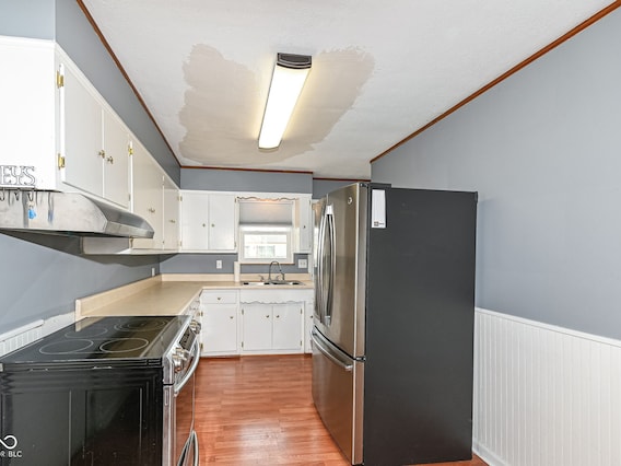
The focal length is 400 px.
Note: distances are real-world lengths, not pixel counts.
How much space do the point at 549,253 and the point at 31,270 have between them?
8.63 ft

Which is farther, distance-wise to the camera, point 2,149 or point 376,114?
point 376,114

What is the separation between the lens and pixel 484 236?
270 cm

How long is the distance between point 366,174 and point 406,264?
357 centimetres

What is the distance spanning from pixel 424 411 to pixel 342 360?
0.61 meters

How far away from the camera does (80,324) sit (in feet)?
7.61

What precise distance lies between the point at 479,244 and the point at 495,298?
39 cm

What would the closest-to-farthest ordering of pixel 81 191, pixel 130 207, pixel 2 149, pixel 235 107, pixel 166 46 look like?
pixel 2 149
pixel 81 191
pixel 166 46
pixel 130 207
pixel 235 107

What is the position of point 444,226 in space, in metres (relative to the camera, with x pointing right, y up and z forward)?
(0.88, 0.04, 2.59)

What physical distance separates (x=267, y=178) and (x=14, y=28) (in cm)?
411

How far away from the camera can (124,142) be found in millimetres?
2435

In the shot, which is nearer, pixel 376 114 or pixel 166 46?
pixel 166 46

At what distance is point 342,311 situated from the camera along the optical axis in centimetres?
269

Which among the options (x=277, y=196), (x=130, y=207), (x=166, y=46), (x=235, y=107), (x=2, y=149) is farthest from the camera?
(x=277, y=196)

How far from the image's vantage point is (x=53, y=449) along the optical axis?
1.61 meters

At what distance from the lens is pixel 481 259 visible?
2718mm

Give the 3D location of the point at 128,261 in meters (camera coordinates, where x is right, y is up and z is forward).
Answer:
(-1.69, -0.27, 3.76)

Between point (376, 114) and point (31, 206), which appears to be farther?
point (376, 114)

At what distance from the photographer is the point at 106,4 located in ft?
6.06

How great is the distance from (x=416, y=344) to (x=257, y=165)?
348cm

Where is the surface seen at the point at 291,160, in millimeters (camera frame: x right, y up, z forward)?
(-234, 902, 4954)

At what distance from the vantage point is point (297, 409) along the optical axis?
11.3ft

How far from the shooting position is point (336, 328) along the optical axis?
281 centimetres
